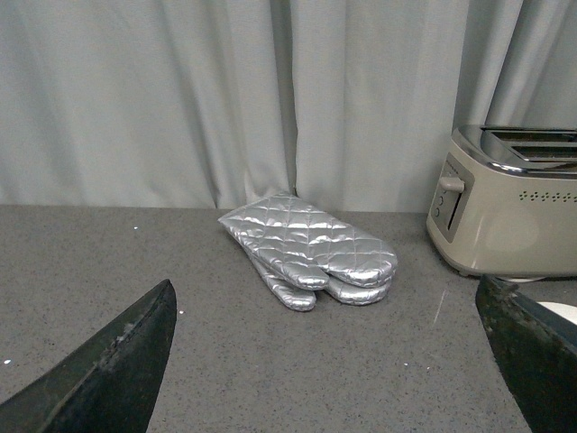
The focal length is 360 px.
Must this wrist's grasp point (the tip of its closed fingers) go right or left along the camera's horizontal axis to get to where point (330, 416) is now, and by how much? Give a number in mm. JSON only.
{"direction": "right", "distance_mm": 31}

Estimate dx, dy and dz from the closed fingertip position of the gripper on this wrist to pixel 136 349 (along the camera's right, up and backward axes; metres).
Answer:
(-0.043, -0.009, 0.026)

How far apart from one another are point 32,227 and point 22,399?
68.1cm

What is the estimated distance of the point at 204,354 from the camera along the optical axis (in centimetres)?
41.1

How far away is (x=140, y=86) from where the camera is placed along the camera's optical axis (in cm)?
56.3

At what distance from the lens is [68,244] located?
1.898ft

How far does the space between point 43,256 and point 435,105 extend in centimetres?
65.7

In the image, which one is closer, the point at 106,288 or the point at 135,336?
the point at 135,336

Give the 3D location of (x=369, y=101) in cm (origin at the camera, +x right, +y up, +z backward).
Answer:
(13.1, 19.4, -58.0)

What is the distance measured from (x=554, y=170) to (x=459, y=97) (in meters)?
0.214

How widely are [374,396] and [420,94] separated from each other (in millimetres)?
442

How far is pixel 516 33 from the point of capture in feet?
1.771

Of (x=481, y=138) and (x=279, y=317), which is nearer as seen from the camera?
(x=279, y=317)

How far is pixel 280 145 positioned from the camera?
614mm

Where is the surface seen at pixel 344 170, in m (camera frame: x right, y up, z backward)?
(0.102, 0.092, -0.650)

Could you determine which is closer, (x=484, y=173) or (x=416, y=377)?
(x=416, y=377)

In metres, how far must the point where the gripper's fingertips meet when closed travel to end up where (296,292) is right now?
0.382

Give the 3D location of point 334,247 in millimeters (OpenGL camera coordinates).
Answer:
(67, -38, -531)

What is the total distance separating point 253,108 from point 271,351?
368 mm

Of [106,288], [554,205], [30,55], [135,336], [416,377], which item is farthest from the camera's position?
[30,55]

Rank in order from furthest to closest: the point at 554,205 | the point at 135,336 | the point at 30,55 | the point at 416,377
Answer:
the point at 30,55 > the point at 554,205 > the point at 416,377 > the point at 135,336

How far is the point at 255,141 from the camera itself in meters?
0.606

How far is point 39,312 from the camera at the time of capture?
45.5 cm

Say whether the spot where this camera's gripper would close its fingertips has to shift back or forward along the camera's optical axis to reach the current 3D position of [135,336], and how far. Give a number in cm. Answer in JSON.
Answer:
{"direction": "back", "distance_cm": 2.6}

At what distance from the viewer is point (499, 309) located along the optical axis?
0.089 m

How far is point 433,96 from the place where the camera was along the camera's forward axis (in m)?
0.562

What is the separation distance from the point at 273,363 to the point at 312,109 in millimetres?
378
